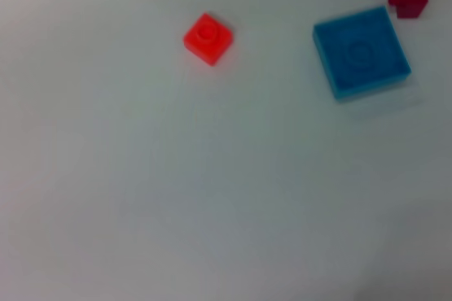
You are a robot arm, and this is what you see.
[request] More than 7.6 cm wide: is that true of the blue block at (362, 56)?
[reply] No
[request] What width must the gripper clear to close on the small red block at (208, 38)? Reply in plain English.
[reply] The small red block at (208, 38): about 1.7 cm.
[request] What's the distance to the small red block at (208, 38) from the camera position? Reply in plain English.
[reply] I'd estimate 21.5 cm.
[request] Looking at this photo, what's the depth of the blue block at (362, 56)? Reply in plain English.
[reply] Close to 21.1 cm.
